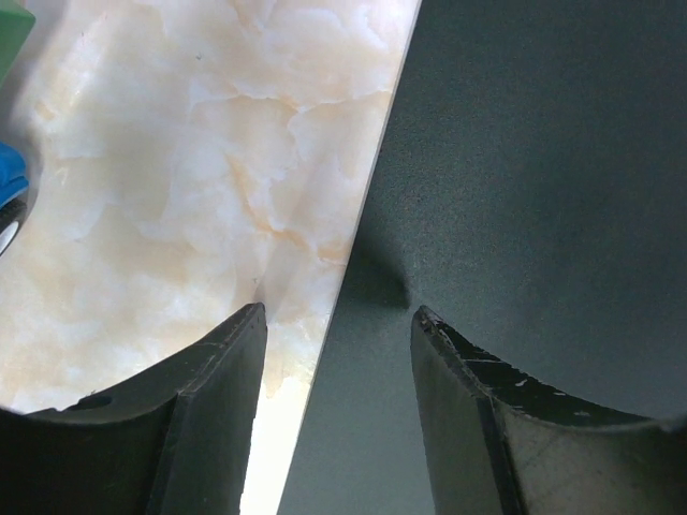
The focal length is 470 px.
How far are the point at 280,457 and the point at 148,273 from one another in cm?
8.8

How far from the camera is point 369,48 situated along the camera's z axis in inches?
4.99

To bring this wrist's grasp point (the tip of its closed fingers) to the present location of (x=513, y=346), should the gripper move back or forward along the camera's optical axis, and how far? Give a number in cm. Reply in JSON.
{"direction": "forward", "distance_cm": 2.6}

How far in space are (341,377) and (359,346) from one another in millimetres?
14

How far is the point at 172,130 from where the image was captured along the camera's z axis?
12.5 centimetres

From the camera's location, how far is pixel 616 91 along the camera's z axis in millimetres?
144

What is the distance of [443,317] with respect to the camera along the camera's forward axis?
0.539ft

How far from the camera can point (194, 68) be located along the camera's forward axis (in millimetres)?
120

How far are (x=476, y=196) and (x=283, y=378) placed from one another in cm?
8.9

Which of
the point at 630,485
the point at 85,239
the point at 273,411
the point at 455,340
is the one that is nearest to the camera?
the point at 630,485

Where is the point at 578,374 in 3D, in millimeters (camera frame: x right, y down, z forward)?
(94, 47, 186)

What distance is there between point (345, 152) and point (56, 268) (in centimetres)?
9.1

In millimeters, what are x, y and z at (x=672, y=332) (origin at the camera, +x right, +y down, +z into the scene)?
(132, 30, 187)

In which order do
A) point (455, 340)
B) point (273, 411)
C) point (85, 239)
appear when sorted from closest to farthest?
point (455, 340), point (85, 239), point (273, 411)

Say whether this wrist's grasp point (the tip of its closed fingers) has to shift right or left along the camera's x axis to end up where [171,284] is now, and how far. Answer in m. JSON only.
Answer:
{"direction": "left", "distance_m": 0.050}

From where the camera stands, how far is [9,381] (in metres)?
0.14

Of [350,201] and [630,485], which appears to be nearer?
[630,485]

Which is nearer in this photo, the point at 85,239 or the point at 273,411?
the point at 85,239

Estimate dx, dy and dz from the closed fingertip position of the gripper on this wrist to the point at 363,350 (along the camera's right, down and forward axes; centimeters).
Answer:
(1.0, 1.3, 1.4)

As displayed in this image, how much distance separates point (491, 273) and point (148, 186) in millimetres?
113

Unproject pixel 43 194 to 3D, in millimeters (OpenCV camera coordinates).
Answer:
(-83, -17, 125)

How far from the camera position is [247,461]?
0.398 ft

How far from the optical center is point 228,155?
130mm

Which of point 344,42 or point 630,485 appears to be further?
point 344,42

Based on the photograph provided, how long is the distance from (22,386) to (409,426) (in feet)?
0.45

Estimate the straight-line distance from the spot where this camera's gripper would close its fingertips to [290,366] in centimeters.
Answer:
2.7

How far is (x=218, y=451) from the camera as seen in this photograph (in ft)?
0.30
